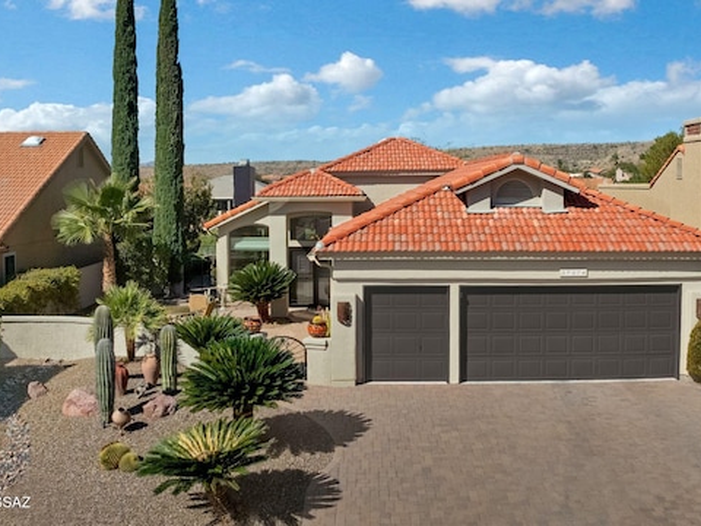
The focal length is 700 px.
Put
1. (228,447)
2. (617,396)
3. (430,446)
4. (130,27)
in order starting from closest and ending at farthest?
(228,447), (430,446), (617,396), (130,27)

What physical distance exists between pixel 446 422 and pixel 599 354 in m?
5.23

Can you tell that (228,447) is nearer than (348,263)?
Yes

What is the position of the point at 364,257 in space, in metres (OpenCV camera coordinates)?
(0.35, -0.12, 17.26)

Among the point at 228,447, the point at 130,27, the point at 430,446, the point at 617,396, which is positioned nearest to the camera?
the point at 228,447

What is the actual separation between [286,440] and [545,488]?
5.05 metres

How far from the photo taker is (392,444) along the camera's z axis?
44.9ft

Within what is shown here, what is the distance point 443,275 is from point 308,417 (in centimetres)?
486

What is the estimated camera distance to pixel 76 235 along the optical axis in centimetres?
2581

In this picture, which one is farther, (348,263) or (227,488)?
(348,263)

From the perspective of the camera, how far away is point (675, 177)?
2925 centimetres

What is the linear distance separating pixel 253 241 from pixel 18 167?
9.99 metres

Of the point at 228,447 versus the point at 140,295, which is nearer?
the point at 228,447

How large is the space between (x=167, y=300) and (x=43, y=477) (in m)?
19.0

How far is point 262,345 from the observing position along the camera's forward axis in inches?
522

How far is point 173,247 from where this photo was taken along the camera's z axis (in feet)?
107

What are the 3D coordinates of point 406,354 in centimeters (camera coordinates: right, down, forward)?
(142, 229, 1764)

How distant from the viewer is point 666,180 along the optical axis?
3023 cm

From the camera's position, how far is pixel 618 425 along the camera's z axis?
1448 cm

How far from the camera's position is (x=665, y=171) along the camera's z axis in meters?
30.5

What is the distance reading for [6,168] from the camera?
29.0 meters

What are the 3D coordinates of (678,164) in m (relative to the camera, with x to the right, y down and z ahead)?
(13.76, -4.14, 28.83)

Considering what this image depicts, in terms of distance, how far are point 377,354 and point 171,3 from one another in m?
23.4
